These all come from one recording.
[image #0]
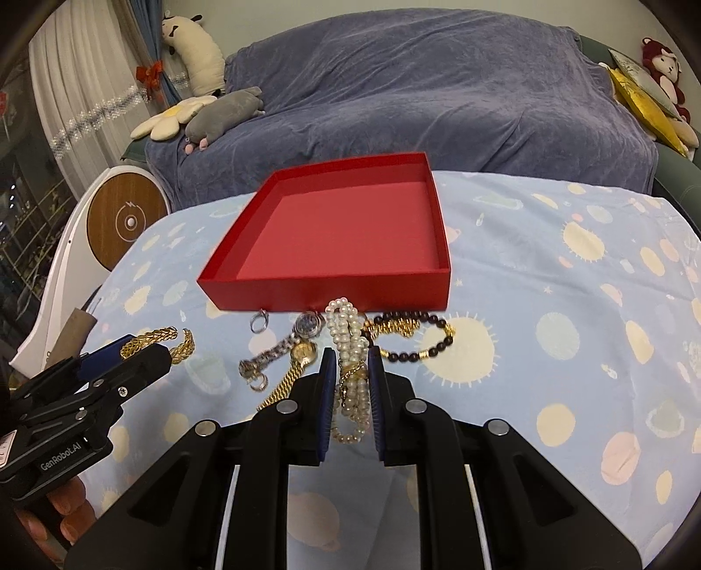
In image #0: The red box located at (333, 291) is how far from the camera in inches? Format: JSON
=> {"value_in": 9.0}
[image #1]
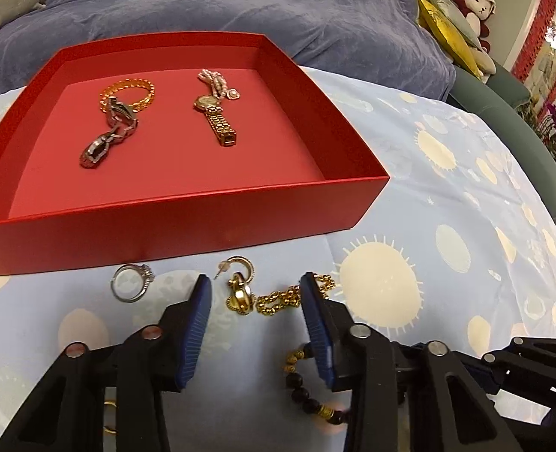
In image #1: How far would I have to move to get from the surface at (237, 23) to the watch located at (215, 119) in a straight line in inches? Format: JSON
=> {"value_in": 23.5}
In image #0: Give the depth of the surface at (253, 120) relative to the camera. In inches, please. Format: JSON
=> {"value_in": 40.0}
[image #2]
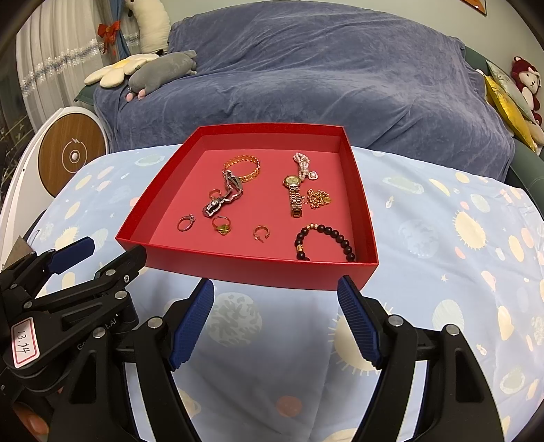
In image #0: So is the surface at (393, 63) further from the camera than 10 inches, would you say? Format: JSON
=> {"value": true}
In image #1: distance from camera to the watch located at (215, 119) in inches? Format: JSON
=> {"value_in": 8.0}
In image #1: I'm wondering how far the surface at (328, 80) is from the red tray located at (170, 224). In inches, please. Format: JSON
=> {"value_in": 11.3}
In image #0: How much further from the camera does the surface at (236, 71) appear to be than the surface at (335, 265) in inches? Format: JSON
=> {"value_in": 32.9}
